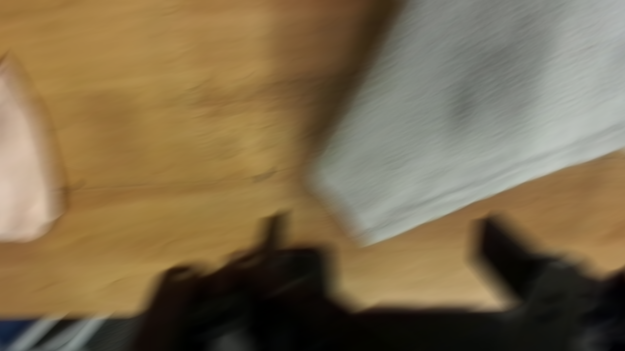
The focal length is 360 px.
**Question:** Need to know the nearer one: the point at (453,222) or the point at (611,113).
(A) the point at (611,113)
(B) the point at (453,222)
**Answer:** A

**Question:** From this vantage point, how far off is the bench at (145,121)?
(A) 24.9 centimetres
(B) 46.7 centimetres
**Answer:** A

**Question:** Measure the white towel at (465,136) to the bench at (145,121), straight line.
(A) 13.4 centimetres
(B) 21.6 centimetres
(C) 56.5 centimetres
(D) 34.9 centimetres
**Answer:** B

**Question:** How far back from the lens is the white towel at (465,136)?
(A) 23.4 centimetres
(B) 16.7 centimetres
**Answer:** A

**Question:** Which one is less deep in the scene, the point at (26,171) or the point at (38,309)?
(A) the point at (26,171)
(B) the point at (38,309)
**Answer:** A

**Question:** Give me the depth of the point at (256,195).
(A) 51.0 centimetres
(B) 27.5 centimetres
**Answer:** B

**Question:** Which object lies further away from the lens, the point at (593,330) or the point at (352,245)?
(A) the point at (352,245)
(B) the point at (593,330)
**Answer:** A

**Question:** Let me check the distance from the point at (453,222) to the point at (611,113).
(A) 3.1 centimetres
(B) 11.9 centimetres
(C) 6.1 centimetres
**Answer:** B

